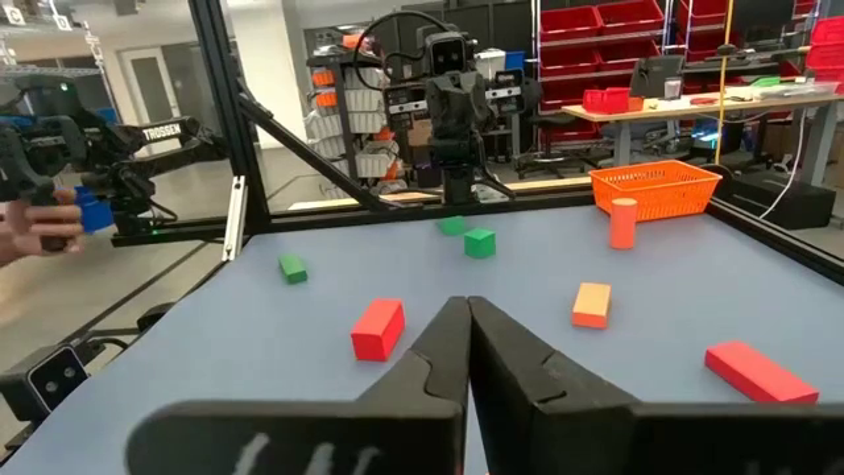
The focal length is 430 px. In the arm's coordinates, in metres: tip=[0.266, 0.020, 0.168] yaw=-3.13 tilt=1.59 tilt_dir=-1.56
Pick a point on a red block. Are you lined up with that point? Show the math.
Red block: at (379, 327)
Going straight down, the gripper lands: below the image
Gap right in the image ≈ -0.066 m
Gap up in the image ≈ 0.234 m
Image right, in the arm's axes = (cos(yaw), sin(yaw)) = (cos(-3.13), sin(-3.13)) = (-1.000, -0.012)
Image up, in the arm's axes = (-sin(yaw), cos(yaw)) = (0.012, -1.000)
Move = gap right * image right + gap up * image up = -0.066 * (-1.000, -0.012) + 0.234 * (0.012, -1.000) = (0.069, -0.233) m
Target = tip + move = (0.266, 0.020) + (0.069, -0.233) = (0.335, -0.213) m
Distance to move = sqrt(0.069^2 + (-0.233)^2) = 0.243 m
Lined up (within 0.02 m)? 0.243 >= 0.02, so no
